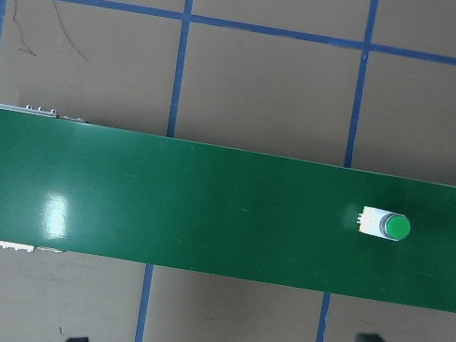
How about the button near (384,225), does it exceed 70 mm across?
Nope.
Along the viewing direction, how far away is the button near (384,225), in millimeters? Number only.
472
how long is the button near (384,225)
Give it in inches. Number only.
2.4
